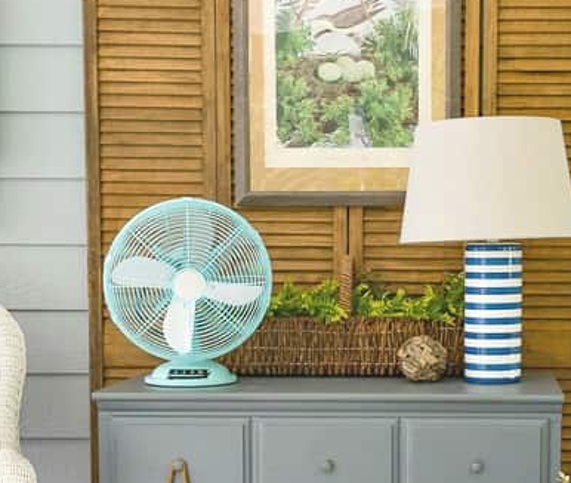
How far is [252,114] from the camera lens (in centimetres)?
266

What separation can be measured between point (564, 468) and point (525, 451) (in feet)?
1.53

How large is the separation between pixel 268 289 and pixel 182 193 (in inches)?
17.3

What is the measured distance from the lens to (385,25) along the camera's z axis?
8.62ft

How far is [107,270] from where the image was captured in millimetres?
2373

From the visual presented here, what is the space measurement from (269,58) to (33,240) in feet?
2.51

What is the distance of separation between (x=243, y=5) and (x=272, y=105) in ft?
0.85

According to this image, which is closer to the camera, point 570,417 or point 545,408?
point 545,408

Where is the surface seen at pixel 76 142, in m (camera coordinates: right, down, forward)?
(-0.53, -0.25, 2.72)

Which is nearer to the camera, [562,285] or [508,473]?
[508,473]

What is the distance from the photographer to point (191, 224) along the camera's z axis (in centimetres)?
242

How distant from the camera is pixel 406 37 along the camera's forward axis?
2.63 m

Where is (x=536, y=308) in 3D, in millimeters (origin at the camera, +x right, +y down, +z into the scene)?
(632, 170, 2623)

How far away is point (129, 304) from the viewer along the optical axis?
2.39m

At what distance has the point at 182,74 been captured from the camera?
2677 mm

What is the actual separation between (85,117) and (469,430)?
1.24 meters

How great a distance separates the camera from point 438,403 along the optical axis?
88.3 inches

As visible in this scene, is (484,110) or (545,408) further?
(484,110)

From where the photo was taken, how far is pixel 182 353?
7.79ft

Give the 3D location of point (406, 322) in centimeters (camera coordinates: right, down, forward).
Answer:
(29, 19, 253)

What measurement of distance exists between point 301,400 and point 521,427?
0.48 meters
